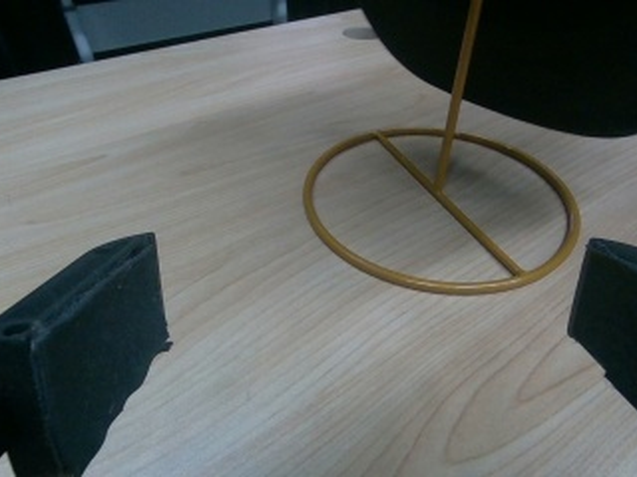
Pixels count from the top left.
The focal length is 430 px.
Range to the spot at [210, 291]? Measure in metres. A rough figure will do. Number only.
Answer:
0.21
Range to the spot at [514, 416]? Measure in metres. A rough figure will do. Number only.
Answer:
0.16
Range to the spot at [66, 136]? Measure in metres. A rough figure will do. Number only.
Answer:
0.33
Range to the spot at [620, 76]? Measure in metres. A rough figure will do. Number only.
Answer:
0.18
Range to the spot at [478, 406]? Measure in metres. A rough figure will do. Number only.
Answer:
0.16
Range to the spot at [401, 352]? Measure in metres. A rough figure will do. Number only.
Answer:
0.18
